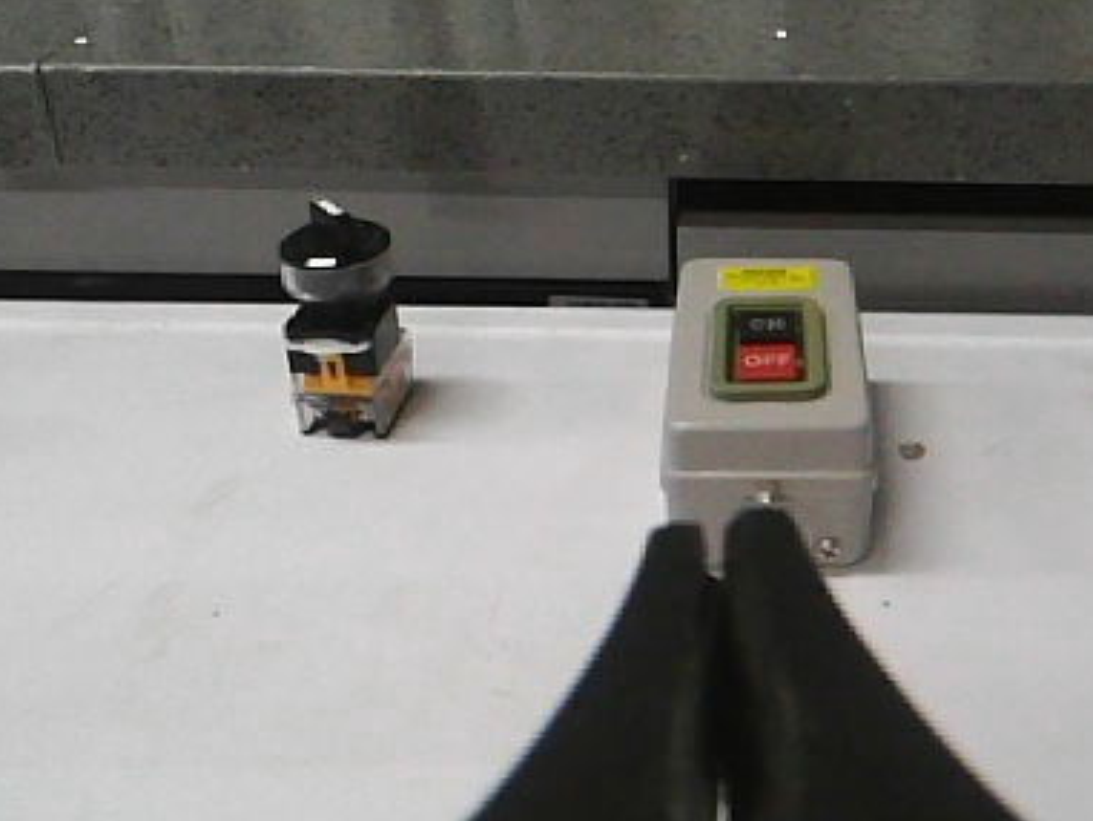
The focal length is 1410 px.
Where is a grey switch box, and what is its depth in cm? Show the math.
Location: (764, 374)
Edges: (666, 411), (870, 411)
Apparent size = 870 - 666 = 204 px
Physical size ≈ 5.5 cm
Distance = focal length * physical size / apparent size = 1410 * 5.5 / 204 = 38.0 cm
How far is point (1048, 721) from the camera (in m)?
0.35
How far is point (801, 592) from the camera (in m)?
0.10
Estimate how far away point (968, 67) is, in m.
0.49
